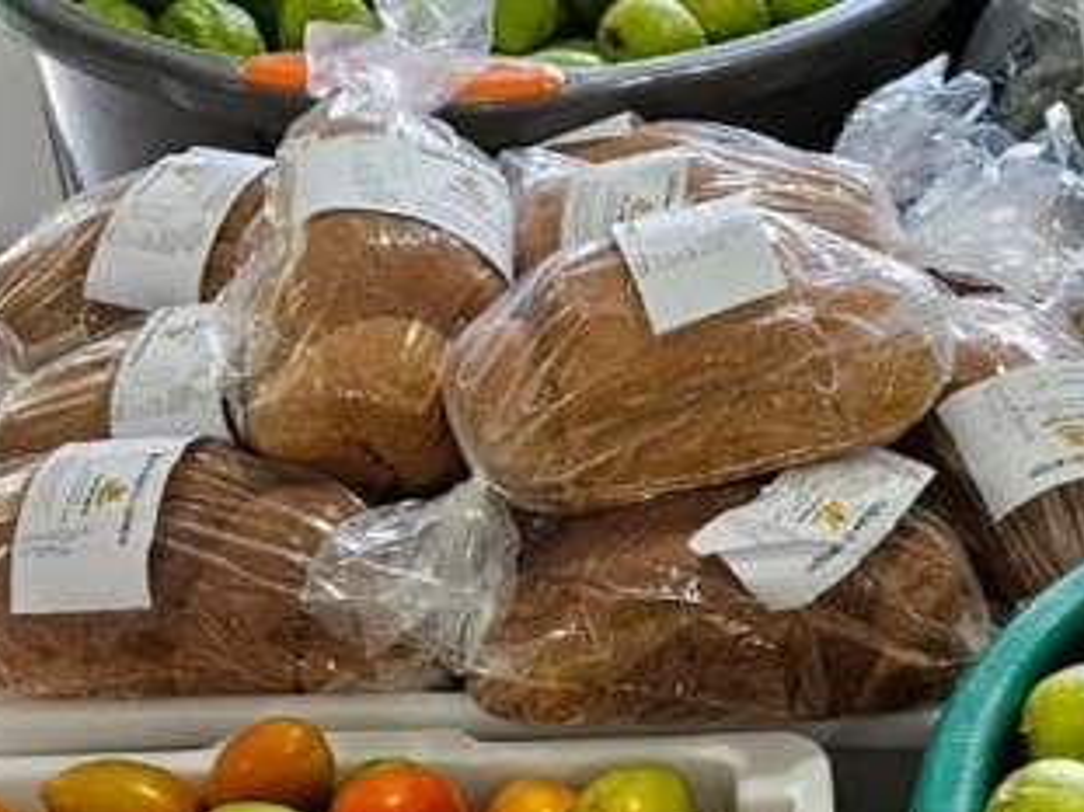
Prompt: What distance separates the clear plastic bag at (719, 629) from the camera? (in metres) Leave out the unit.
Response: 1.36

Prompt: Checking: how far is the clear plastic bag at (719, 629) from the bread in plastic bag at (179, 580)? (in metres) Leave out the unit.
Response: 0.23

